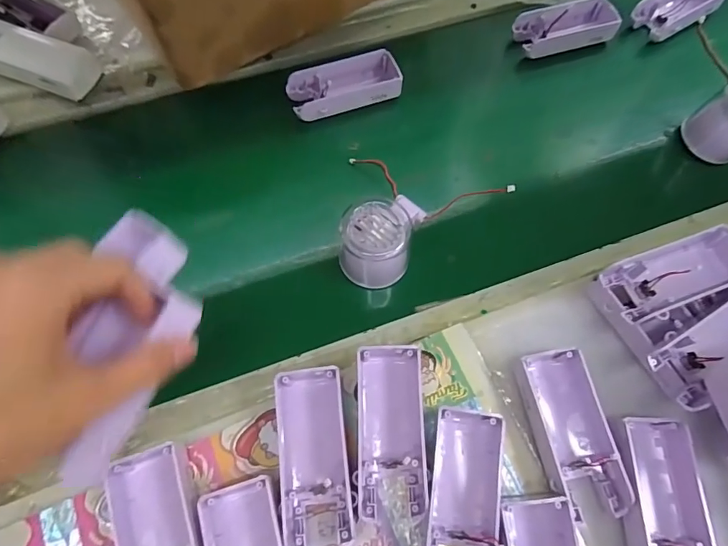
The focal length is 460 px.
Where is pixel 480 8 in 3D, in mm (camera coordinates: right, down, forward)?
(133, -299, 520)

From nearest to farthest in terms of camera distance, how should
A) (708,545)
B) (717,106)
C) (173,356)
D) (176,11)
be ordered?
1. (173,356)
2. (708,545)
3. (176,11)
4. (717,106)

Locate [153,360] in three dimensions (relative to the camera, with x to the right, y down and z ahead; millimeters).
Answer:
(-102, 43, 224)

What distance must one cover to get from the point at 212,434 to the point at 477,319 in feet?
0.693

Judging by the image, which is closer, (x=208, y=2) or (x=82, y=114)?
(x=208, y=2)

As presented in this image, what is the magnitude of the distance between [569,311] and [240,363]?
0.267 meters

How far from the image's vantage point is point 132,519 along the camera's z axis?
0.289 m

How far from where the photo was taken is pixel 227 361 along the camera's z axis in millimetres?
362

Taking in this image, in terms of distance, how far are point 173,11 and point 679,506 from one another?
0.521 metres

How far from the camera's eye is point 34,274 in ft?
0.606

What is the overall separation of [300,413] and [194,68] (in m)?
0.321

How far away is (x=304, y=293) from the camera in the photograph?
0.392 m

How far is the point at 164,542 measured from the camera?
0.956 feet

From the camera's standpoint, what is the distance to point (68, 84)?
16.63 inches

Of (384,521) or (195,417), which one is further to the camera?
(195,417)

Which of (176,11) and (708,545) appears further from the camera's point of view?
(176,11)

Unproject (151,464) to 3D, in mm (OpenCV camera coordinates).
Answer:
(-140, 127, 304)

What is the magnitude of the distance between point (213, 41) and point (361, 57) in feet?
0.464

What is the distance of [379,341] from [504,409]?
10.6cm

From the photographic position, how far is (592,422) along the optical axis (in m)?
0.315

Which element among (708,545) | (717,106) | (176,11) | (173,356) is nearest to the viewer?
(173,356)

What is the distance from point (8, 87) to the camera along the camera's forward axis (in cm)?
44.8

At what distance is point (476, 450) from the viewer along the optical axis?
0.999 ft
